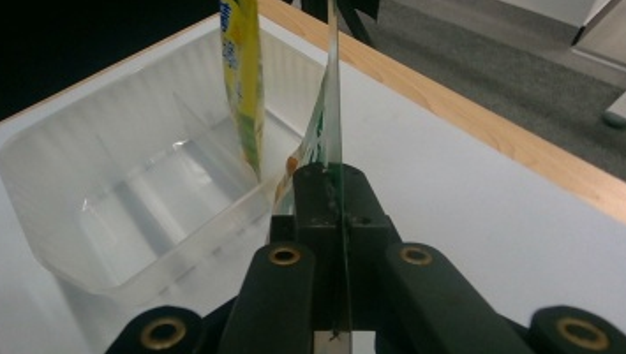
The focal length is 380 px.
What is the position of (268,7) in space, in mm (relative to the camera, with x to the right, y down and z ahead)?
(-67, -255, 569)

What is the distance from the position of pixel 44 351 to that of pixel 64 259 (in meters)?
0.08

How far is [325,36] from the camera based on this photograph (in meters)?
0.52

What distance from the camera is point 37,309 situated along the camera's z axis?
0.29m

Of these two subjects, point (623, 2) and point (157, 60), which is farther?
point (623, 2)

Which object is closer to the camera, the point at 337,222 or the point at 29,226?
the point at 337,222

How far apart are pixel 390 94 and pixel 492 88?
1.12 m

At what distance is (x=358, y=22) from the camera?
1.45 meters

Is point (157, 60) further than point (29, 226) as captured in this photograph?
Yes

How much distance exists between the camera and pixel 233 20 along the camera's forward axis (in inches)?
10.00

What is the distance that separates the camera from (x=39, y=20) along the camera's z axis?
40.52 inches

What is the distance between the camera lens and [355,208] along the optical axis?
8.7cm

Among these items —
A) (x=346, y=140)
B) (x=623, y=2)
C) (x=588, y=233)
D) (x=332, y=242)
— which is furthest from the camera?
(x=623, y=2)

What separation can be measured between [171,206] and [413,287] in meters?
0.31

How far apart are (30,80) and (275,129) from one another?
1.11 metres

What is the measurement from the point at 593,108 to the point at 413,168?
4.116 ft

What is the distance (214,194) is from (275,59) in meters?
0.14

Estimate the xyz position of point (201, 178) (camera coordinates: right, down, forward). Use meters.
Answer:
(-0.105, 0.002, 0.358)

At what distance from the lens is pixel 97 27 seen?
3.794 ft

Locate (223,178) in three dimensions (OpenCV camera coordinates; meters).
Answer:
(-0.085, 0.002, 0.357)

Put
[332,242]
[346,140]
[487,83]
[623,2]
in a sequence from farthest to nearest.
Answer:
[623,2], [487,83], [346,140], [332,242]

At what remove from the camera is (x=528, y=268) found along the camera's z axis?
11.42 inches

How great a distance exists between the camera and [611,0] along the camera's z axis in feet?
4.89
